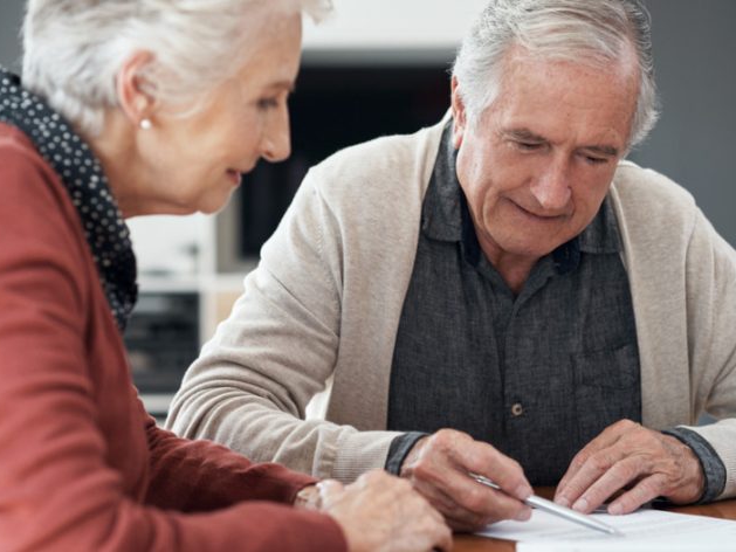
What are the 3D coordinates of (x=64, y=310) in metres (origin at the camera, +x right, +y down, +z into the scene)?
(-0.20, 0.02, 0.91)

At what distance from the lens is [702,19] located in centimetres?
484

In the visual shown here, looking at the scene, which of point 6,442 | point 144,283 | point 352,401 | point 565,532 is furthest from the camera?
point 144,283

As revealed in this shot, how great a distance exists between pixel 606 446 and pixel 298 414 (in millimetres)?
416

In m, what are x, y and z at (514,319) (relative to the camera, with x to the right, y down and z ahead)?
(0.19, 0.06, 1.74)

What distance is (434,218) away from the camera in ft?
5.79

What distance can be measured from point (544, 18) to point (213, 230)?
10.9 ft

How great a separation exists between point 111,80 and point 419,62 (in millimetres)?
3990

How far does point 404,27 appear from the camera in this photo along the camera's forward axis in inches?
190

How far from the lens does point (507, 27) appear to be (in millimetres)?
1595

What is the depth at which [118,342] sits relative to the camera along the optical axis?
105 cm

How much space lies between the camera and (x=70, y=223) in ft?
3.21

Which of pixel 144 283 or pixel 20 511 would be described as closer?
pixel 20 511

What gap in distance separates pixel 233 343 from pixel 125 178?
546mm

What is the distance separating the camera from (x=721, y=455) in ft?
4.80

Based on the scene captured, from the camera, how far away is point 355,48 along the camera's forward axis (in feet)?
16.0

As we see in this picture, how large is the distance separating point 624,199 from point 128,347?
3.08 meters

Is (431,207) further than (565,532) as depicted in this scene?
Yes

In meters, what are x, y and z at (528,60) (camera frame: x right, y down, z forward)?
(0.19, -0.25, 1.57)

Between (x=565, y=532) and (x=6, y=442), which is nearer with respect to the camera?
(x=6, y=442)

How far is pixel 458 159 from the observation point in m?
1.74

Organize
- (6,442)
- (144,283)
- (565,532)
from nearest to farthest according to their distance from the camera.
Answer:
1. (6,442)
2. (565,532)
3. (144,283)

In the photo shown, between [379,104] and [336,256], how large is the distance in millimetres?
3318
